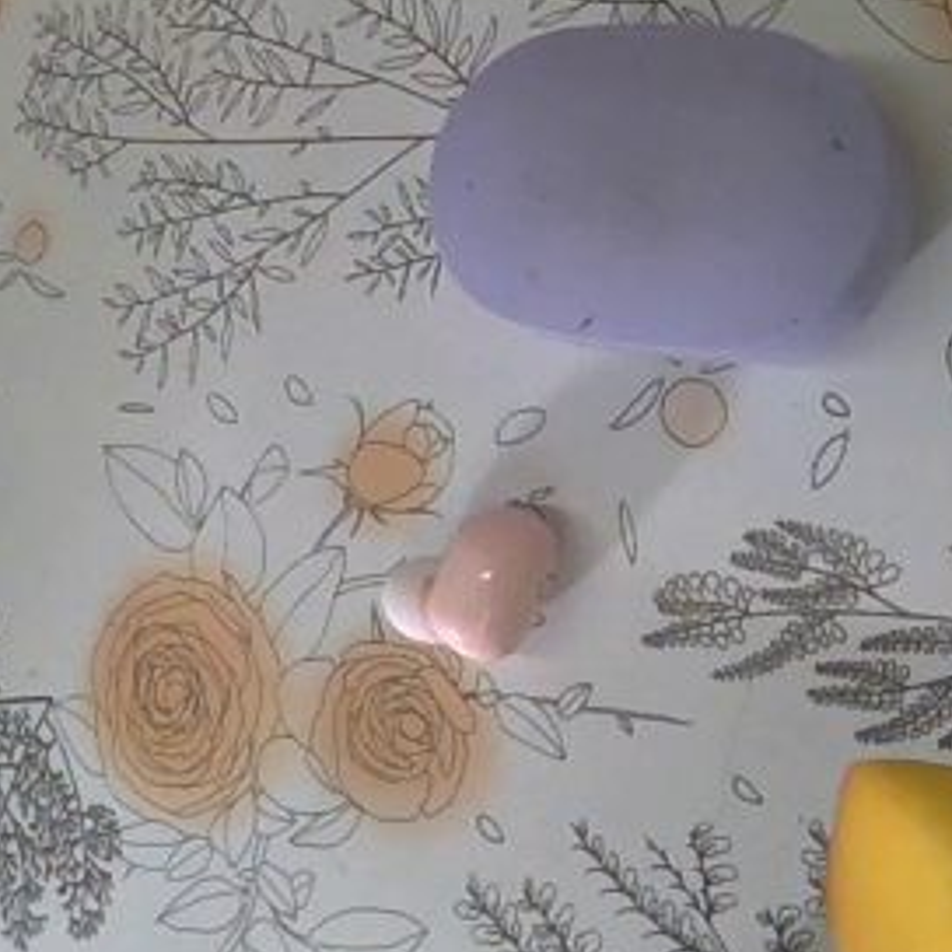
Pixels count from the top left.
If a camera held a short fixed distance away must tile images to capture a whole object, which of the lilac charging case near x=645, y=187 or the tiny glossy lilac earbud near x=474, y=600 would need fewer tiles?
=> the tiny glossy lilac earbud
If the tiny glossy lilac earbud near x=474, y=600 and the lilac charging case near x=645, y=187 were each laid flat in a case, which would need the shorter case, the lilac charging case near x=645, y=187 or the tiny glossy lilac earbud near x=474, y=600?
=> the tiny glossy lilac earbud
